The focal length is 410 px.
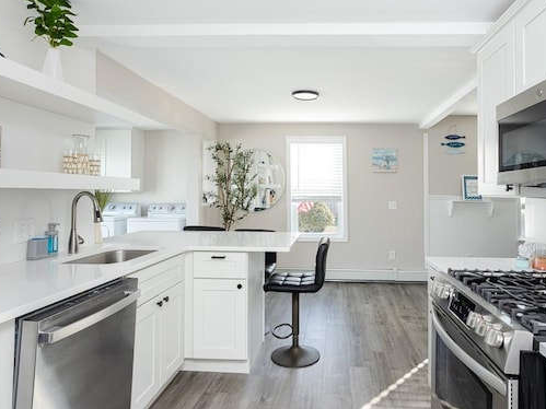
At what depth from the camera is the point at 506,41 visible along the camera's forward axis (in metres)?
2.16

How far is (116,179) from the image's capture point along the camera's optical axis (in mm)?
2575

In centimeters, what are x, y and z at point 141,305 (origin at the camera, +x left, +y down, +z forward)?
(70, 54, 212)

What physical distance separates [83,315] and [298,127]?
495 centimetres

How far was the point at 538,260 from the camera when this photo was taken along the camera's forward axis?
2154 millimetres

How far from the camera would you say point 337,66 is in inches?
135

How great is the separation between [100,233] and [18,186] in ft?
3.95

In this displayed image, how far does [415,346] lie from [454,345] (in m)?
1.99

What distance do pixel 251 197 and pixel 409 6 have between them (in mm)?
3947

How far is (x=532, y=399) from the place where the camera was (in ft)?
3.85

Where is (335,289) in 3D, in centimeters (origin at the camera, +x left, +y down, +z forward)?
(-85, 116, 552)

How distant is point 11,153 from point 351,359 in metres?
2.65

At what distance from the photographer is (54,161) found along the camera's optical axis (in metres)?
2.44

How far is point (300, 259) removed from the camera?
20.1 feet

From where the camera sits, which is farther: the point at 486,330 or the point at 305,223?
the point at 305,223

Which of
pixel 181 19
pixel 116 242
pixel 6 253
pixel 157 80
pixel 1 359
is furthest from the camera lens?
pixel 157 80

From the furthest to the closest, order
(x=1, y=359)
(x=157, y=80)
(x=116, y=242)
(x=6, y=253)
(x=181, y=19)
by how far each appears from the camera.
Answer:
(x=157, y=80) > (x=116, y=242) > (x=181, y=19) > (x=6, y=253) > (x=1, y=359)

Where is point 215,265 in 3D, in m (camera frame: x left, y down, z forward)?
(0.41, 0.42, 2.81)

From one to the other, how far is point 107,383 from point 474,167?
18.5 feet

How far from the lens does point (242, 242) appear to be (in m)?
3.04

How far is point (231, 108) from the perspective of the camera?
5.10 m

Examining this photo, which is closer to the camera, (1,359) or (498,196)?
(1,359)

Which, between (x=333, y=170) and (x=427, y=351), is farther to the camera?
(x=333, y=170)
